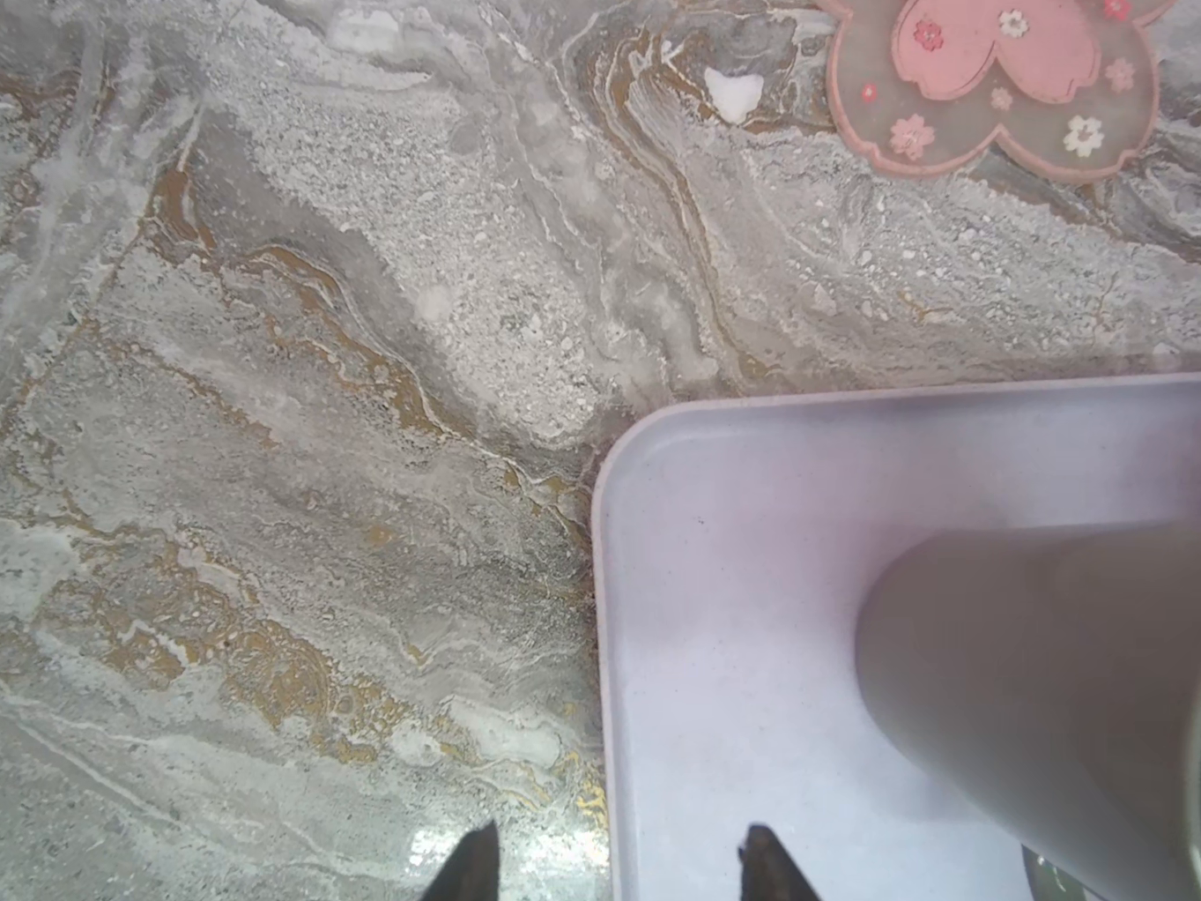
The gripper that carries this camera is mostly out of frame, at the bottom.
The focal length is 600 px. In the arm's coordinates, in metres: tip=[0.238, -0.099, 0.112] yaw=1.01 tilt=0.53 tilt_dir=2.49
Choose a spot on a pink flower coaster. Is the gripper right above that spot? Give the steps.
Pink flower coaster: pixel (947, 75)
Spot straight below the gripper: (600, 712)
Gap right in the image ≈ 0.125 m
Gap up in the image ≈ 0.205 m
Image right, in the arm's axes = (cos(yaw), sin(yaw)) = (cos(1.01), sin(1.01)) = (0.532, 0.847)
Image up, in the arm's axes = (-sin(yaw), cos(yaw)) = (-0.847, 0.532)
Move = gap right * image right + gap up * image up = 0.125 * (0.532, 0.847) + 0.205 * (-0.847, 0.532) = (-0.107, 0.215) m
Target = tip + move = (0.238, -0.099) + (-0.107, 0.215) = (0.131, 0.116) m
Distance to move = sqrt((-0.107)^2 + 0.215^2) = 0.240 m
Lined up (within 0.02 m)? 0.240 >= 0.02, so no
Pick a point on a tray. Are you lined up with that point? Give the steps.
Tray: pixel (759, 504)
Spot straight below the gripper: (600, 712)
Gap right in the image ≈ 0.054 m
Gap up in the image ≈ 0.061 m
Image right, in the arm's axes = (cos(yaw), sin(yaw)) = (cos(1.01), sin(1.01)) = (0.532, 0.847)
Image up, in the arm's axes = (-sin(yaw), cos(yaw)) = (-0.847, 0.532)
Move = gap right * image right + gap up * image up = 0.054 * (0.532, 0.847) + 0.061 * (-0.847, 0.532) = (-0.023, 0.078) m
Target = tip + move = (0.238, -0.099) + (-0.023, 0.078) = (0.215, -0.021) m
Distance to move = sqrt((-0.023)^2 + 0.078^2) = 0.081 m
Lined up (within 0.02 m)? 0.081 >= 0.02, so no
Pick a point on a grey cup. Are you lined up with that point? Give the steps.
Grey cup: pixel (1194, 696)
Spot straight below the gripper: (600, 712)
Gap right in the image ≈ 0.084 m
Gap up in the image ≈ 0.026 m
Image right, in the arm's axes = (cos(yaw), sin(yaw)) = (cos(1.01), sin(1.01)) = (0.532, 0.847)
Image up, in the arm's axes = (-sin(yaw), cos(yaw)) = (-0.847, 0.532)
Move = gap right * image right + gap up * image up = 0.084 * (0.532, 0.847) + 0.026 * (-0.847, 0.532) = (0.023, 0.085) m
Target = tip + move = (0.238, -0.099) + (0.023, 0.085) = (0.261, -0.014) m
Distance to move = sqrt(0.023^2 + 0.085^2) = 0.088 m
Lined up (within 0.02 m)? 0.088 >= 0.02, so no
